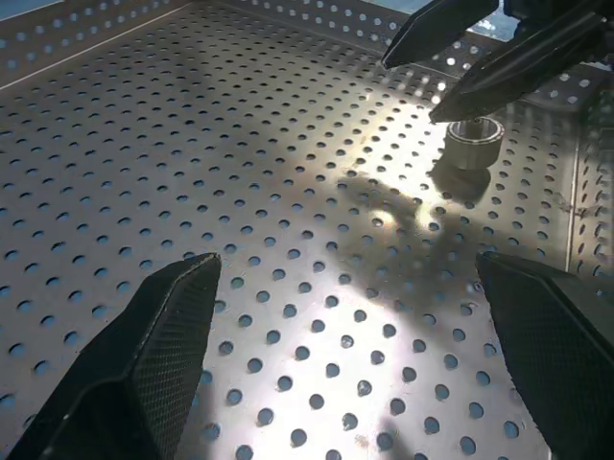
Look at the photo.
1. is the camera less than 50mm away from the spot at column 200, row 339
no
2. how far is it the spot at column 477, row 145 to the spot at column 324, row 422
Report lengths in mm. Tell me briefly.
188mm
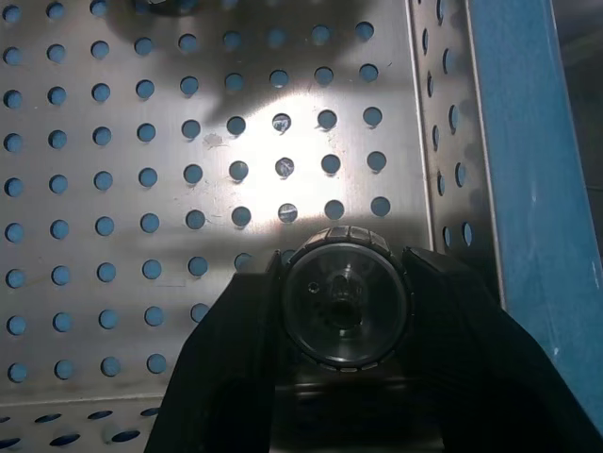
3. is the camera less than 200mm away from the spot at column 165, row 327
yes
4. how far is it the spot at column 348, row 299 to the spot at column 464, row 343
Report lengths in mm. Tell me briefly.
37mm
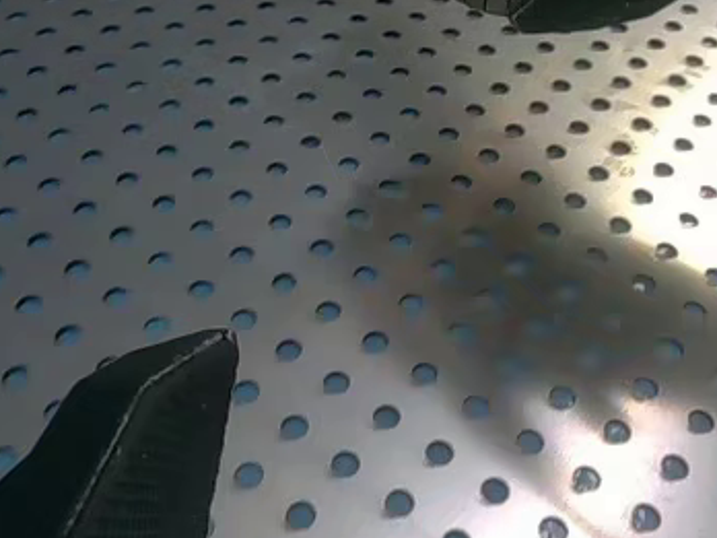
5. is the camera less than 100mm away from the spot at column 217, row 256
no
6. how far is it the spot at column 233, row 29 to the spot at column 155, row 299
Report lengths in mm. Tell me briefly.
117mm
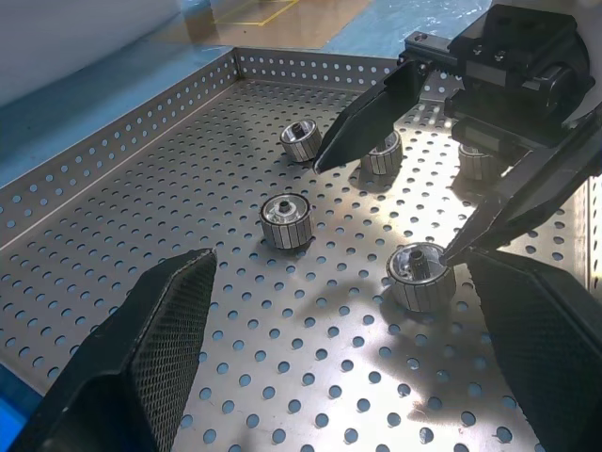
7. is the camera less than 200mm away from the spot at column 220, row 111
no
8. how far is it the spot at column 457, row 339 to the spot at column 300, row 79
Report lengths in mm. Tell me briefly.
353mm
